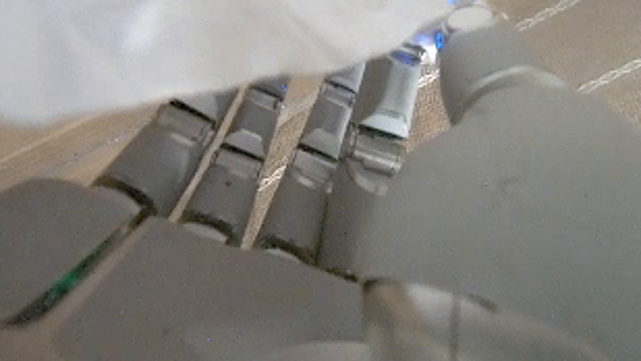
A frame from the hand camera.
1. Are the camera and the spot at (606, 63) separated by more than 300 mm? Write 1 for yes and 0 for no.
1
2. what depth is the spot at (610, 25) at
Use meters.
0.591 m
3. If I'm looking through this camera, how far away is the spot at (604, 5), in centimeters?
59.2 cm
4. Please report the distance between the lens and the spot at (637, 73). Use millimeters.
586 mm
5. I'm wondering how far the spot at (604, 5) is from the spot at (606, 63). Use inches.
2.8 in
